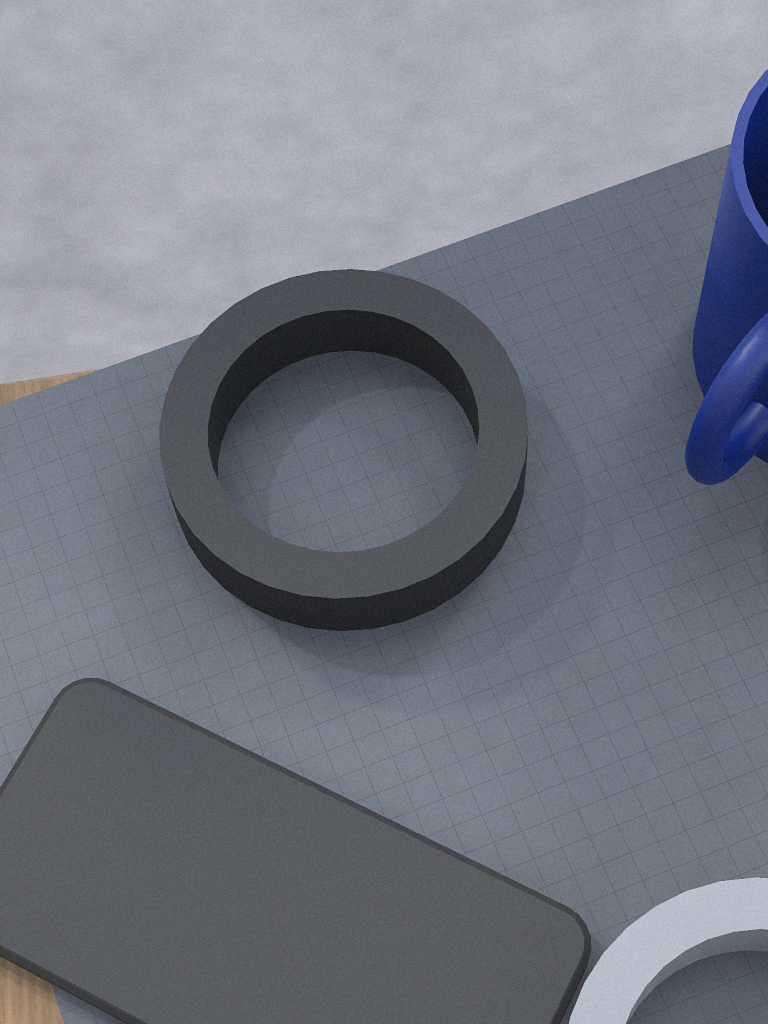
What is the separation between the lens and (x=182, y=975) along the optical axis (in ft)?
1.678

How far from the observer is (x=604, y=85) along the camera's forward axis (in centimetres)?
102.5

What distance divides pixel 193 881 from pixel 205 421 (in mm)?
128

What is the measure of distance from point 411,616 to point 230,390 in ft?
0.278

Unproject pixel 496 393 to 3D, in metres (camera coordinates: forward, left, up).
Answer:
(0.561, -0.032, 0.033)

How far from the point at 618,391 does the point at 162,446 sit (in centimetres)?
13.5

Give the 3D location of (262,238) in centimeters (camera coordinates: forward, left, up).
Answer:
(110.5, 6.7, 15.1)

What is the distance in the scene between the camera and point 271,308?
0.575m

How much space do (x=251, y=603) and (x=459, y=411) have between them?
0.085 metres

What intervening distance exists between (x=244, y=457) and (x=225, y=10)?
41.0cm

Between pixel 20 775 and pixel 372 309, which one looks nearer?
pixel 20 775

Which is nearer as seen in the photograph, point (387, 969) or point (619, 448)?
point (387, 969)

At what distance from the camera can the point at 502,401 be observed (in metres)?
0.560

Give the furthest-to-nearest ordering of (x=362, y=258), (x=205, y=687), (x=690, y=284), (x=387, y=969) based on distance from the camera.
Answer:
(x=362, y=258) → (x=690, y=284) → (x=205, y=687) → (x=387, y=969)

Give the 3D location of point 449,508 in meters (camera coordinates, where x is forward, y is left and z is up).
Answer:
(0.546, -0.018, 0.001)

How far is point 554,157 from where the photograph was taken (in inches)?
42.38

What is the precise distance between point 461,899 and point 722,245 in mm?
184

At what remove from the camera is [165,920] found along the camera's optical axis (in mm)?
518

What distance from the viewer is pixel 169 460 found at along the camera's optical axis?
0.556m

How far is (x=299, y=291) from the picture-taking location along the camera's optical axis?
0.577 m

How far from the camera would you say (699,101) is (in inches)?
41.32

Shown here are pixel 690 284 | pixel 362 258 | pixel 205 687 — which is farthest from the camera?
pixel 362 258
